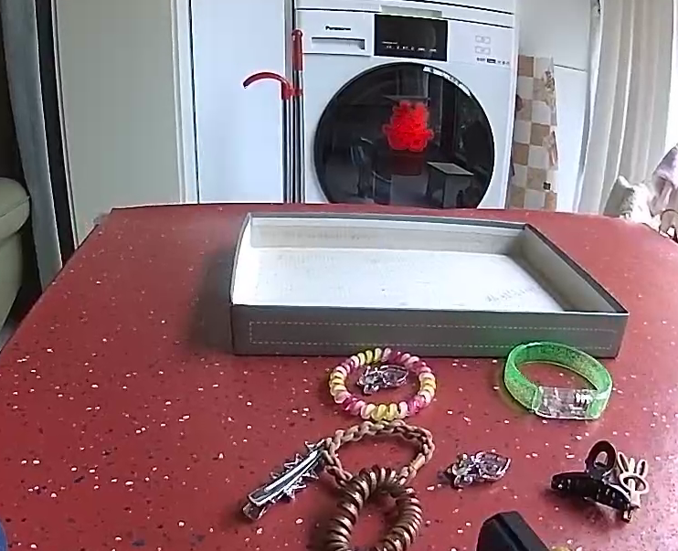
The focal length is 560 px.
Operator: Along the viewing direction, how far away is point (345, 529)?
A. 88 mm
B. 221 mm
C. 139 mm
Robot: B
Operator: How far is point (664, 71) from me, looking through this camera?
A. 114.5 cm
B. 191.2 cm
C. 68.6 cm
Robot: A
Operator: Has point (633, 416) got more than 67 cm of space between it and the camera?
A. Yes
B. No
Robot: B
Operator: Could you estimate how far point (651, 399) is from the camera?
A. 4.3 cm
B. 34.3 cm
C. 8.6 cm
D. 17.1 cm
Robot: B
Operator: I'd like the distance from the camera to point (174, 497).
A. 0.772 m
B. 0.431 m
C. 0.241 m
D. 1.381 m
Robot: C
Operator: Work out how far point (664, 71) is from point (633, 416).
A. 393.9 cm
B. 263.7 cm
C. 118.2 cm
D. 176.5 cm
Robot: C
